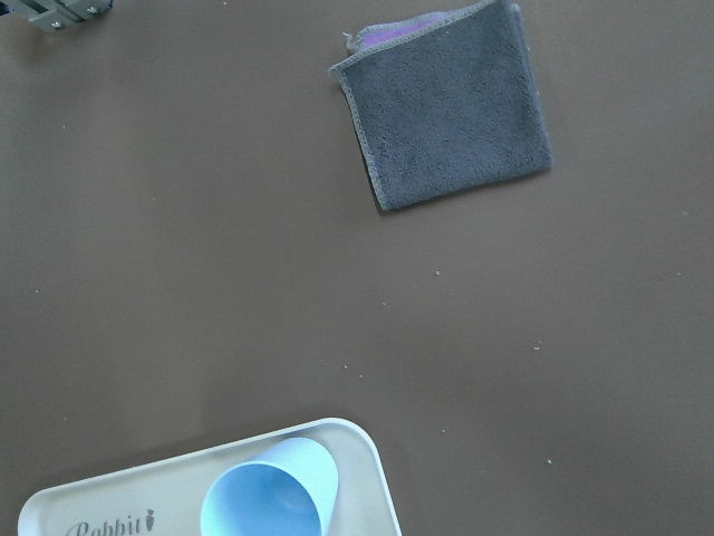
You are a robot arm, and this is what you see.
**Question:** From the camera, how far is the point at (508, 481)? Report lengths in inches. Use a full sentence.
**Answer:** From where the picture was taken, the point at (508, 481) is about 14.0 in away.

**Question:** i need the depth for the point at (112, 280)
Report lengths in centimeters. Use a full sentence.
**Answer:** The distance between the lens and the point at (112, 280) is 41.8 cm.

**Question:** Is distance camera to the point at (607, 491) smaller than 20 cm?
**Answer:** no

